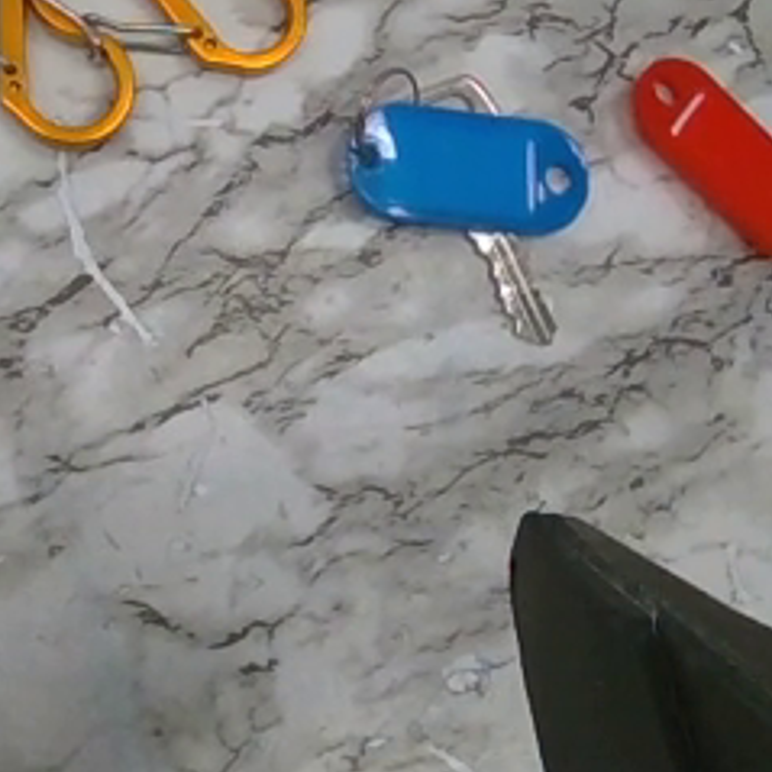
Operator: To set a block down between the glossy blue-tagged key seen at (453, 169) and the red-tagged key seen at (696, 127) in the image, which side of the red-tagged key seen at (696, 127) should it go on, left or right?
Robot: Left.
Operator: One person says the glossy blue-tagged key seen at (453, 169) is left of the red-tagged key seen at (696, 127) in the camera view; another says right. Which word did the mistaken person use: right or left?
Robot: Right.
